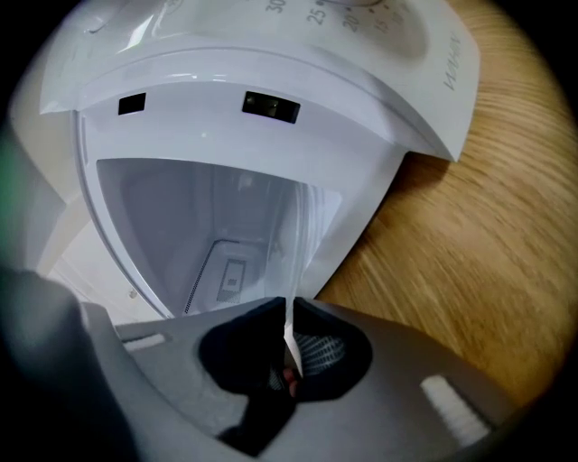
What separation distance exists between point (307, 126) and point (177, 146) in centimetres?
6.1

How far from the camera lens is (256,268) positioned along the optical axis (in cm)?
35.3

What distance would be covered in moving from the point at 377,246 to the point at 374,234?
10 mm

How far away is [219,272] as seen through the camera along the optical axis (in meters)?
0.32

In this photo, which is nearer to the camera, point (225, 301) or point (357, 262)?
point (357, 262)

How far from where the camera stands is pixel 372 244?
0.313ft

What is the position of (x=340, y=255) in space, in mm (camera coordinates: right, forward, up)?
(39, 99, -21)

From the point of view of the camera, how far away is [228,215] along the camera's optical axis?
13.51 inches

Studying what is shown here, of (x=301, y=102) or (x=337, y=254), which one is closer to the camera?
(x=301, y=102)

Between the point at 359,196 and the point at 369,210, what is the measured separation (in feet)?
0.05

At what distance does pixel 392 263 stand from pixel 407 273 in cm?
1.3

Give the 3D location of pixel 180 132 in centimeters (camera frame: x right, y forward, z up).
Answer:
(-5.0, 4.4, 4.4)

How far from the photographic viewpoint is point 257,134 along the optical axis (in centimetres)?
5.0

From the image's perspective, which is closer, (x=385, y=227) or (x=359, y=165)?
(x=359, y=165)

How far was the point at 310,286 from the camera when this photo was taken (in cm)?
13.0

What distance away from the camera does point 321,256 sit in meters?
0.11

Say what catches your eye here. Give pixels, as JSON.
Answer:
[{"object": "control panel", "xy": [380, 35]}]

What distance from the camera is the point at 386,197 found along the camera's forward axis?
0.09 m
